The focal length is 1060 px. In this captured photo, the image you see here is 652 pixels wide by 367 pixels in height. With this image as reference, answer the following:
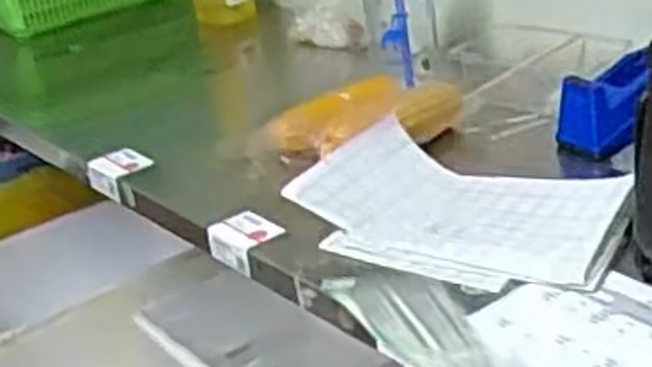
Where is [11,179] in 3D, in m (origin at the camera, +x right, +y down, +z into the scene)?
(-0.567, -0.005, 2.002)

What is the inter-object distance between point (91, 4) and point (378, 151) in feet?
2.713

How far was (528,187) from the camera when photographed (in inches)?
34.30

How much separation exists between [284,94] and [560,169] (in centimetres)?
62.7

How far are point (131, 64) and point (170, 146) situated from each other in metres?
0.148

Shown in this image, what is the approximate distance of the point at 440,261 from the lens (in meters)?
0.795

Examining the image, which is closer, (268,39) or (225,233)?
(225,233)

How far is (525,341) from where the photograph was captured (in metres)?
0.699

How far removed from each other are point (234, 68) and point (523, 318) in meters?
0.857

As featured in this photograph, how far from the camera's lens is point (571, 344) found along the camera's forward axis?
0.686 meters

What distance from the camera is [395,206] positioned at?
0.871m

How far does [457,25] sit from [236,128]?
0.399 metres

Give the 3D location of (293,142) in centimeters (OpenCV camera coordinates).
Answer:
(-2.9, -3.7, 97.7)

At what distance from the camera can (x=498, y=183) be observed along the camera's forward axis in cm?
88.5

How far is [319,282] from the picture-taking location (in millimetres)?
810

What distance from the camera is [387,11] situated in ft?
3.605

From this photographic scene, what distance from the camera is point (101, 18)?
1.645 meters

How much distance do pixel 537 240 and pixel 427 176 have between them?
0.142 m

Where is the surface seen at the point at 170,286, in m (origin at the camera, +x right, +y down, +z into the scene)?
(-0.238, 0.160, 1.677)
